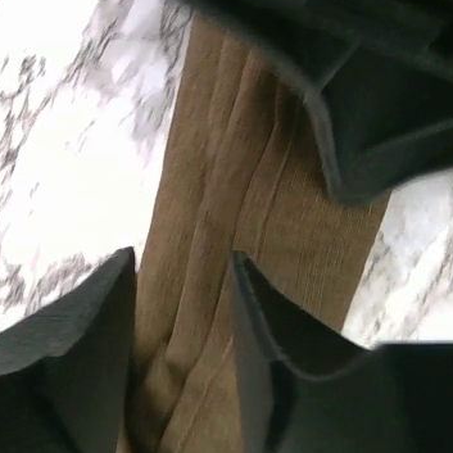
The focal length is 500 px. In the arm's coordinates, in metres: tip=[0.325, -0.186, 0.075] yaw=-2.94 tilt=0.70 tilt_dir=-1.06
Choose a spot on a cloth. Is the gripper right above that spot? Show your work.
Cloth: pixel (241, 185)
Where the gripper would land: (214, 224)
Error right in the picture ≈ 0.010 m
Error up in the picture ≈ 0.016 m
Picture right, in the arm's axes = (cos(yaw), sin(yaw)) = (cos(-2.94), sin(-2.94)) = (-0.980, -0.200)
Picture up, in the arm's axes = (-sin(yaw), cos(yaw)) = (0.200, -0.980)
Move = error right · picture right + error up · picture up = 0.010 · (-0.980, -0.200) + 0.016 · (0.200, -0.980) = (-0.007, -0.018) m
Goal = tip + move = (0.325, -0.186) + (-0.007, -0.018) = (0.318, -0.204) m
Distance to move = √((-0.007)² + (-0.018)²) = 0.019 m
Lined up (within 0.02 m)? 0.019 < 0.02, so yes
